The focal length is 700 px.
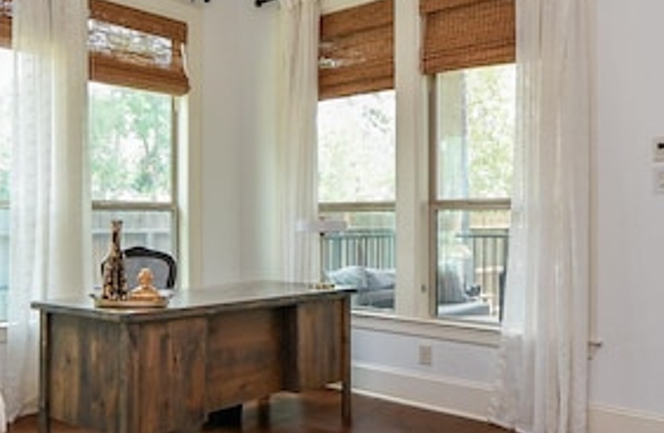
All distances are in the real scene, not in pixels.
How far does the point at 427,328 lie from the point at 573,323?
0.96 metres

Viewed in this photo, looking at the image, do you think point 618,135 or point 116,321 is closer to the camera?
point 116,321

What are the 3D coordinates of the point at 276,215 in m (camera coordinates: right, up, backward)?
(-0.44, 0.01, -5.26)

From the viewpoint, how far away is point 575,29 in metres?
3.99

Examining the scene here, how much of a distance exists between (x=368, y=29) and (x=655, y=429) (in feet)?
9.48

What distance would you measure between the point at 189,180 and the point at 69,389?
230 centimetres

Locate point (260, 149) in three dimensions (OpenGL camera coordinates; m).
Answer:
(-0.58, 0.52, -5.47)

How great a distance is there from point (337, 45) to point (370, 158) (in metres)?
0.83

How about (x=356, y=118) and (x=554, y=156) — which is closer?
(x=554, y=156)

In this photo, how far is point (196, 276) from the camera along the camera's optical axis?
16.8 ft

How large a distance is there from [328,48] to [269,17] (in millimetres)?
662

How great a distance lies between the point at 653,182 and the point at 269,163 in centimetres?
258

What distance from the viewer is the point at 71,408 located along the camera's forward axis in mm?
3062

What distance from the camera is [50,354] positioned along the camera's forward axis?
3.16m

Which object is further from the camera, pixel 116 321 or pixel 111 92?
pixel 111 92

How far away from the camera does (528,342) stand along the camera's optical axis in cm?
402

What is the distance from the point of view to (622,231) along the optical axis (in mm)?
3927

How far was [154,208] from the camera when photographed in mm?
4918

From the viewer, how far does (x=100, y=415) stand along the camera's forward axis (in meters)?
2.95

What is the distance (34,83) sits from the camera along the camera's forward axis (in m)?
3.91

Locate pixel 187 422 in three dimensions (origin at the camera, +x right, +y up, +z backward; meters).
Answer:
(-0.67, -0.94, -3.11)

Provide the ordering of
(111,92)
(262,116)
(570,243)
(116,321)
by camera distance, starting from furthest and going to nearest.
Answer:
(262,116) > (111,92) > (570,243) > (116,321)

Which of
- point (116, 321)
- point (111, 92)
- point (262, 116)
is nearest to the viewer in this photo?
point (116, 321)
